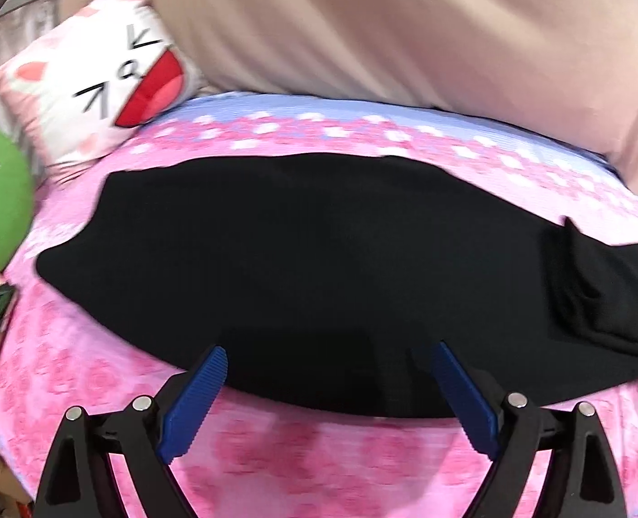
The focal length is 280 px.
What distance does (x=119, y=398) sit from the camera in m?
0.131

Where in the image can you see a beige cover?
(398, 52)

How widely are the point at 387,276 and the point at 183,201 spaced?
18.5 centimetres

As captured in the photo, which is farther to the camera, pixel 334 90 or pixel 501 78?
pixel 334 90

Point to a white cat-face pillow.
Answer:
(103,84)

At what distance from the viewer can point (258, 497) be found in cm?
10.3

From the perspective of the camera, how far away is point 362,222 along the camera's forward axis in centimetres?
21.2

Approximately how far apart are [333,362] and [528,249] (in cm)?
20.0

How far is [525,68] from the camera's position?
264 mm

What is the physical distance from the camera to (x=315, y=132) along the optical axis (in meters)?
0.367

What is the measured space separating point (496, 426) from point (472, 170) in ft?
1.129

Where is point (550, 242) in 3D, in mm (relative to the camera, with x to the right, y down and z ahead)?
(228, -18, 204)

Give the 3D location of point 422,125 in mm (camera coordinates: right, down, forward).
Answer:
(170, -224, 403)

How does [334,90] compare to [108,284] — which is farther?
[334,90]

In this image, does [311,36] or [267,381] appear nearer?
[267,381]

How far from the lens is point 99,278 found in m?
0.177

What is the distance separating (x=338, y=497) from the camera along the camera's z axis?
104 mm

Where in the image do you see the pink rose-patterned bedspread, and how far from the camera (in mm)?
[330,468], 116 mm

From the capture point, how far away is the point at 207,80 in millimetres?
469

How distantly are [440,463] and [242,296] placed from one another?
0.518 ft
